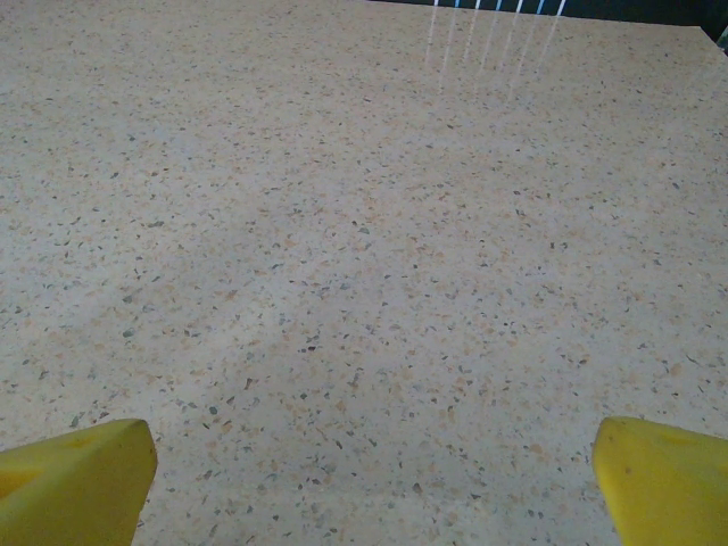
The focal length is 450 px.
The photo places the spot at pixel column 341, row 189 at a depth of 239 mm.
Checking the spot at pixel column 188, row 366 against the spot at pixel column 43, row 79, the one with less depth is the spot at pixel column 188, row 366.
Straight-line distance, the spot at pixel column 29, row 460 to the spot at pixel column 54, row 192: 199 mm.
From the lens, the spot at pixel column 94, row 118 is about 264 mm away.
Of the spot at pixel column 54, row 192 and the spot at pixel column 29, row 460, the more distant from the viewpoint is the spot at pixel column 54, row 192.
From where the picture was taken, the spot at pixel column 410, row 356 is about 181 mm away.
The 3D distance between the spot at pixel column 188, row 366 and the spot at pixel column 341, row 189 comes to 120 mm.
